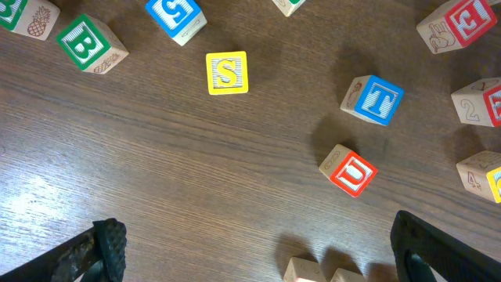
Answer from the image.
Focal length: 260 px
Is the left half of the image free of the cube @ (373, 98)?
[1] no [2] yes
2
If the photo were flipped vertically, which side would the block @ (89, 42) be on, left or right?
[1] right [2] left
2
